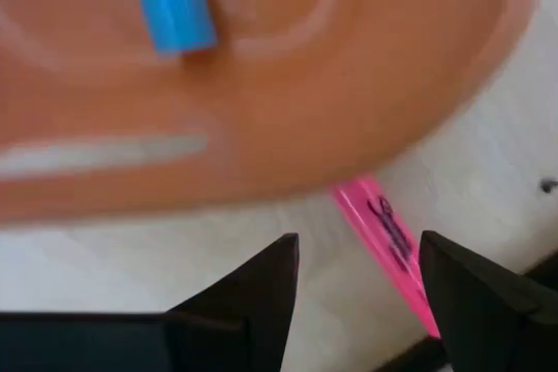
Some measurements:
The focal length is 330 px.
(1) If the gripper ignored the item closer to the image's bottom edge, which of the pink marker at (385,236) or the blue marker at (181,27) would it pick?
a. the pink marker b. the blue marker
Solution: b.
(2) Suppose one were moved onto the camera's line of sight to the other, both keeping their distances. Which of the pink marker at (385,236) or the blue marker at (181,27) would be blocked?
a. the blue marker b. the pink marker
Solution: b.
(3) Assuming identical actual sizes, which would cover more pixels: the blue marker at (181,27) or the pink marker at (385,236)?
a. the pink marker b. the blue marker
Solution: b.
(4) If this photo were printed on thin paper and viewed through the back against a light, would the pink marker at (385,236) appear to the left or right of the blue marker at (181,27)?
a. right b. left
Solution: b.
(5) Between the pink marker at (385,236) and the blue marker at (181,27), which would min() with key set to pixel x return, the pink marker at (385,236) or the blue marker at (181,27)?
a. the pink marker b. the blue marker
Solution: b.
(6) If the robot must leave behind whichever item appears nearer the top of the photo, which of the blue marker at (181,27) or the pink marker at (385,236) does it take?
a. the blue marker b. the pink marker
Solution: b.
